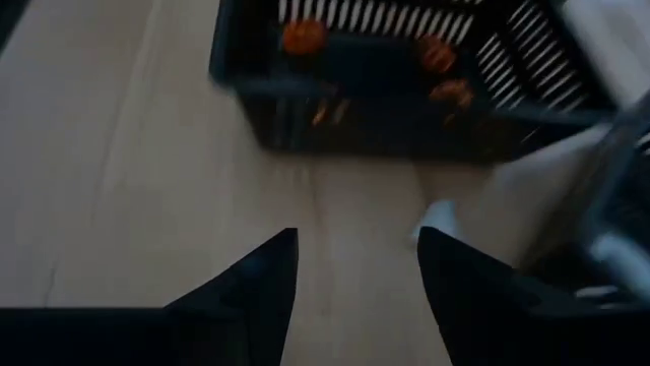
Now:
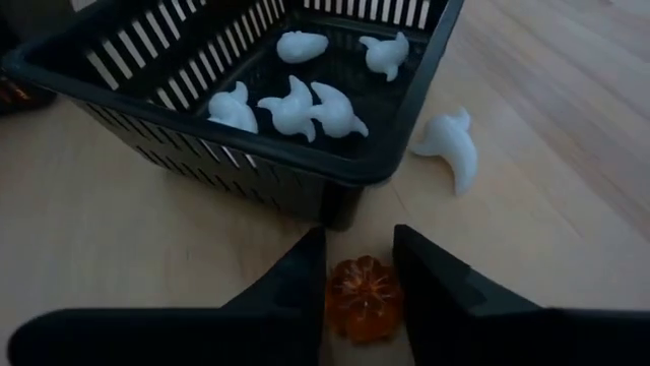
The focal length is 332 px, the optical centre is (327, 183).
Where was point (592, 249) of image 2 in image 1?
out of view
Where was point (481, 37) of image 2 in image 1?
out of view
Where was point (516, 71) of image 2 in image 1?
out of view
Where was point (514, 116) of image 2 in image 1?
out of view
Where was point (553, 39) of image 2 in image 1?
out of view
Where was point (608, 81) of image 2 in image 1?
out of view
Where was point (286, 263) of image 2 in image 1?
on the gripper
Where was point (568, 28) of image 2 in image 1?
out of view
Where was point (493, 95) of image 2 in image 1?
out of view
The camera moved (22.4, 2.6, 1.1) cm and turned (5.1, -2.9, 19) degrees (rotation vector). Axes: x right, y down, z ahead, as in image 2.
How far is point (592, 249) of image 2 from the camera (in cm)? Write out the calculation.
Match in image 1: out of view, so can't triangulate
Estimated depth: about 10.5 cm
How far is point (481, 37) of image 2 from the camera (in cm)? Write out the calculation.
Match in image 1: out of view, so can't triangulate
Estimated depth: about 18.0 cm
